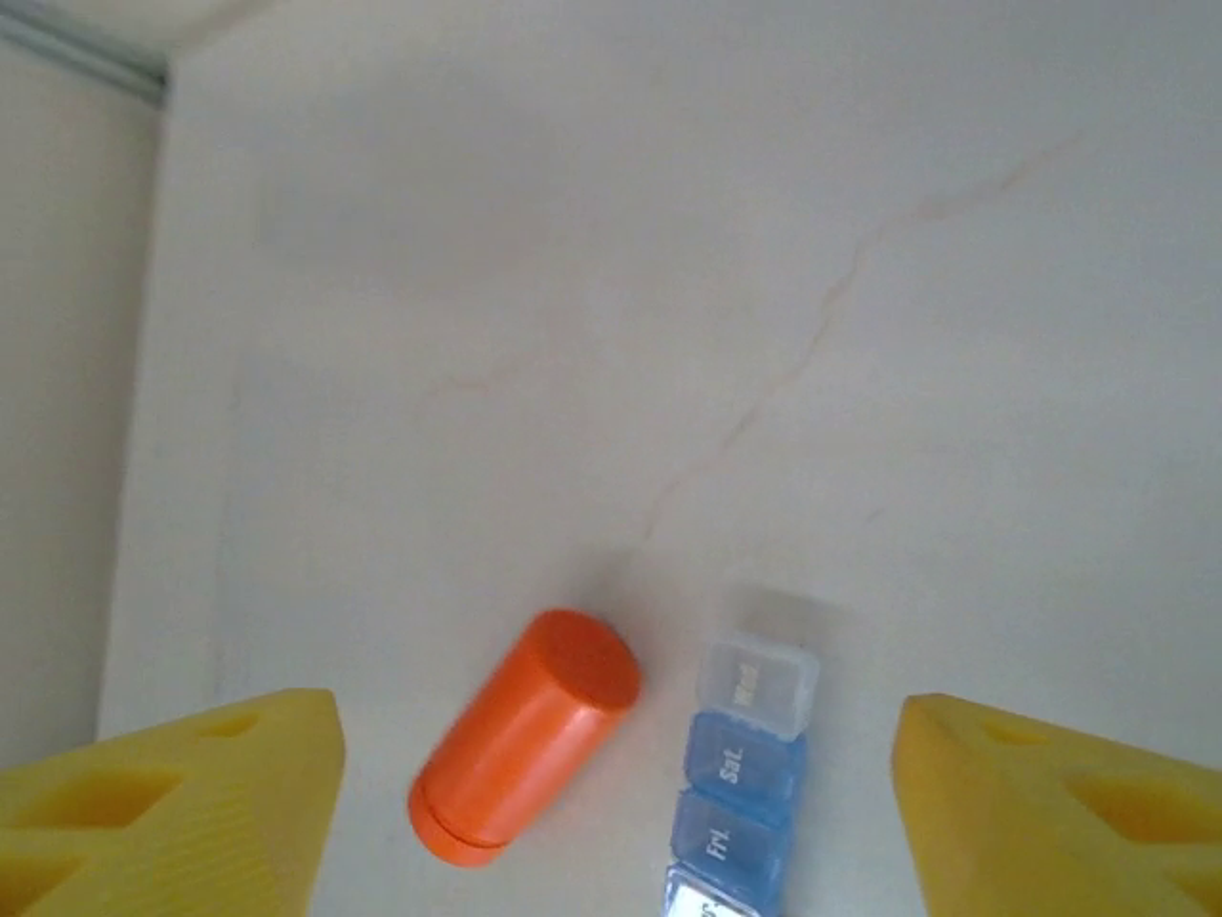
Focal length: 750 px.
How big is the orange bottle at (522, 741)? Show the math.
Actual span ≈ 11.8 cm
Opposite edges: (436, 855), (609, 627)
Apparent span = √((609 − 436)² + (855 − 627)²) = 286 px
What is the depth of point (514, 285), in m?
0.376
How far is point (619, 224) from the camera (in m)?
0.339
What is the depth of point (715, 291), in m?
0.306
